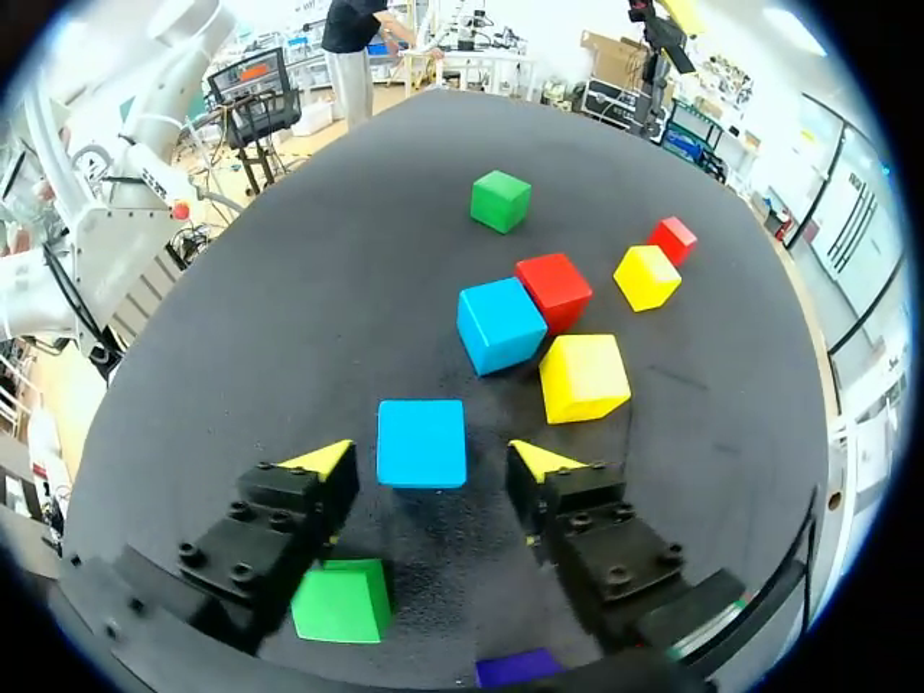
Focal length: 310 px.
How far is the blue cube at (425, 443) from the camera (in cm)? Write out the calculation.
Physical size ≈ 3.0 cm
Edge pixels: (377, 443), (465, 443)
Apparent size = 465 - 377 = 88 px
Depth = focal length * physical size / apparent size = 310 * 3.0 / 88 = 10.6 cm
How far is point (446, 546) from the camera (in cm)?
10.3
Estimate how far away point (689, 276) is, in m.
0.189
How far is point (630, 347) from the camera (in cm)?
15.4
